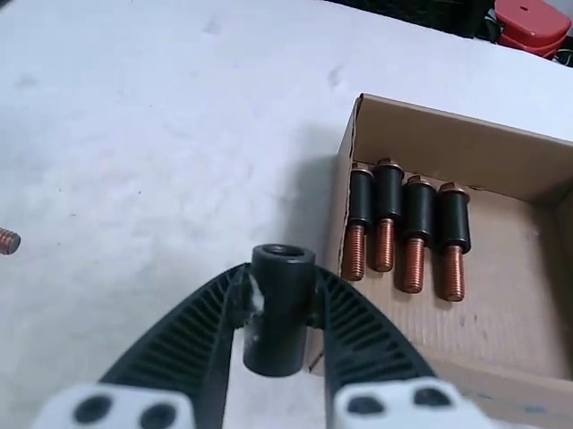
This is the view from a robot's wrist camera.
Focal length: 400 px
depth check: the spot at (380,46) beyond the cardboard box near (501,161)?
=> Yes
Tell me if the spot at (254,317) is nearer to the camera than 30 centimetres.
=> Yes
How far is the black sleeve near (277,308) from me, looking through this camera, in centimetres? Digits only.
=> 12.2
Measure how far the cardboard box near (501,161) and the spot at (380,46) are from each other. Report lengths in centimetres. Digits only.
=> 17.1
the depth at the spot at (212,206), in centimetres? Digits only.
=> 23.3
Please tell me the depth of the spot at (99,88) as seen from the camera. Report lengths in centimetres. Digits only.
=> 27.9
